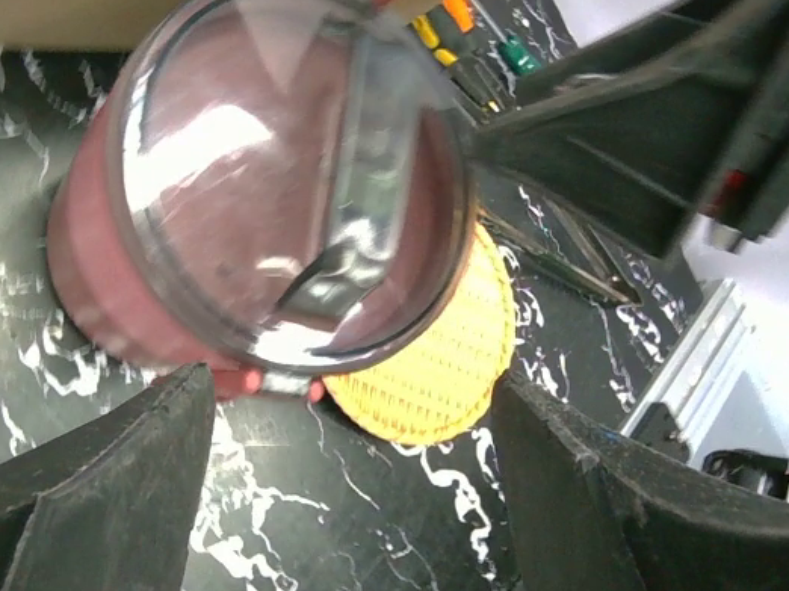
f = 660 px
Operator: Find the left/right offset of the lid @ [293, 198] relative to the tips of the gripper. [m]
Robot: left 0.020 m
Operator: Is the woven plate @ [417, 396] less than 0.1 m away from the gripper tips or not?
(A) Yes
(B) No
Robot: (B) No
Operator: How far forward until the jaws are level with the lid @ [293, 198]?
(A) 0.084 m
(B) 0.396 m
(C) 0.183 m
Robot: (A) 0.084 m
